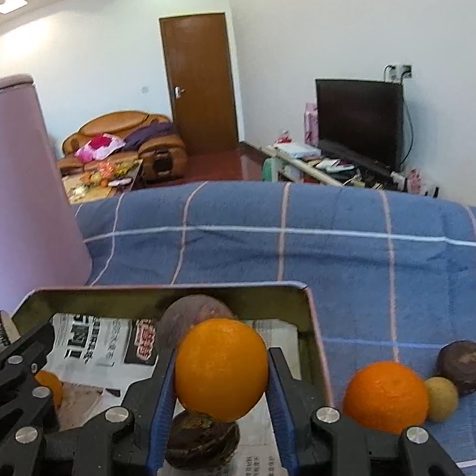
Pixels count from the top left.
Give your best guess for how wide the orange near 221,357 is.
32 mm.
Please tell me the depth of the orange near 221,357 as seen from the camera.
99 mm.
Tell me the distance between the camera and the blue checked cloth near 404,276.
207 mm.
